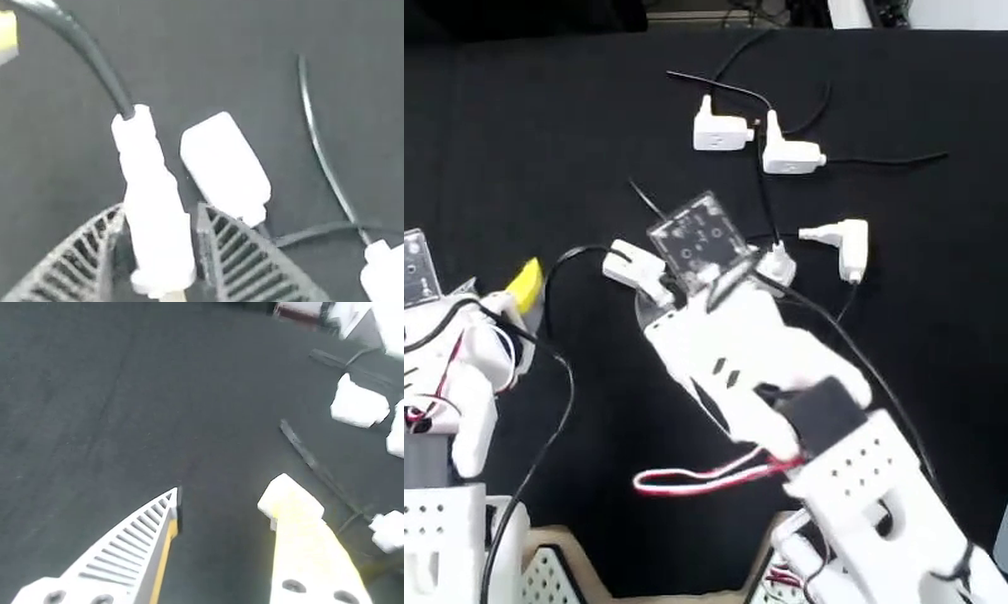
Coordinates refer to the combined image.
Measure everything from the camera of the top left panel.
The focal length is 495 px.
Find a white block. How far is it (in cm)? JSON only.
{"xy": [227, 169], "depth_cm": 24.7}
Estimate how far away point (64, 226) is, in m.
0.245
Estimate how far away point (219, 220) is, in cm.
12.7
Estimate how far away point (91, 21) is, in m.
0.291
